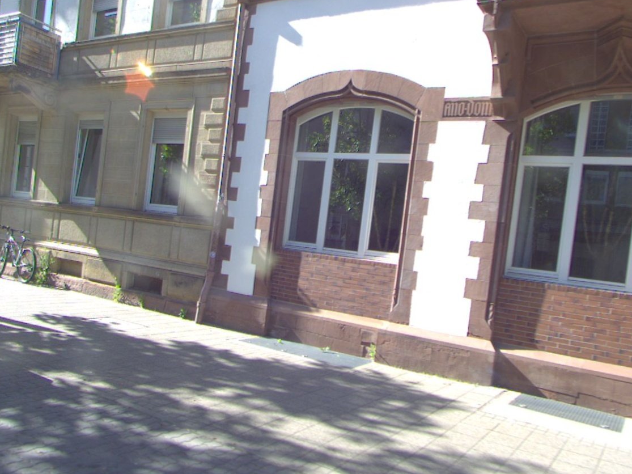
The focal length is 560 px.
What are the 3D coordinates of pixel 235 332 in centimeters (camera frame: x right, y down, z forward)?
(-125, 144, 868)

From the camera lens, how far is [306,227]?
10964mm

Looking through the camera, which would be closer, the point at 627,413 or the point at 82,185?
the point at 627,413

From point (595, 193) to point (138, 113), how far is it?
25.8 feet

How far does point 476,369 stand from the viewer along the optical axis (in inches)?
262

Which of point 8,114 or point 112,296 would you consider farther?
point 8,114

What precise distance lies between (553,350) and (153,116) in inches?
312

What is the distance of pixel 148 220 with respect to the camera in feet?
33.4

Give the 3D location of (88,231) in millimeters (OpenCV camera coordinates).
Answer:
(-4474, -104, 11101)

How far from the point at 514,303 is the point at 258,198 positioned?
4190mm

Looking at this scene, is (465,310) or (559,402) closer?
(559,402)

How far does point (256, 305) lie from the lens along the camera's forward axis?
859 centimetres

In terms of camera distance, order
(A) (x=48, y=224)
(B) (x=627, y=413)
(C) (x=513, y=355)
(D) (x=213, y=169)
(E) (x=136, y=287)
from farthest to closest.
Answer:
(A) (x=48, y=224), (E) (x=136, y=287), (D) (x=213, y=169), (C) (x=513, y=355), (B) (x=627, y=413)

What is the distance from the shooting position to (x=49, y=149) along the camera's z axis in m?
12.1

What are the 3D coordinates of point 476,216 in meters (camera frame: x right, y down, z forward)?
(2.01, -0.24, 6.99)

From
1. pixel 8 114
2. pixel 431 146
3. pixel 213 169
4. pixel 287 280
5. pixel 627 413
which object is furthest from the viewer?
pixel 8 114

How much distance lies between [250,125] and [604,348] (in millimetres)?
5974

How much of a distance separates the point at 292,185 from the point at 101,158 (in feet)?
14.5

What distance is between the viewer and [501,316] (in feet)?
22.3

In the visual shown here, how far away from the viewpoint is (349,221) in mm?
12595

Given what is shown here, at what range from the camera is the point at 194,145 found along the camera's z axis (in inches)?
384

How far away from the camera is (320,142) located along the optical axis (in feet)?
37.2

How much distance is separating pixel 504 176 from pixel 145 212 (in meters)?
6.63
